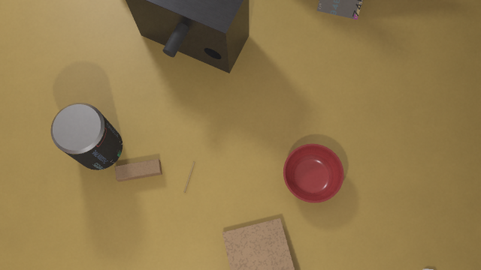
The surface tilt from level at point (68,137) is 0 degrees.
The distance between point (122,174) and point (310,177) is 284 mm.
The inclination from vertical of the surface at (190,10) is 90 degrees.
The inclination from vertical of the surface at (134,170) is 90 degrees.
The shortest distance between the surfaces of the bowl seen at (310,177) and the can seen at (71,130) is 251 mm.
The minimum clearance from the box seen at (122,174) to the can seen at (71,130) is 8 mm.
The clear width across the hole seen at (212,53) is 30 mm.
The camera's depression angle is 74 degrees.
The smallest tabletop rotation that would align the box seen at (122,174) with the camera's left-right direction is 10 degrees.
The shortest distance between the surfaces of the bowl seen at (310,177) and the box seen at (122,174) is 185 mm.
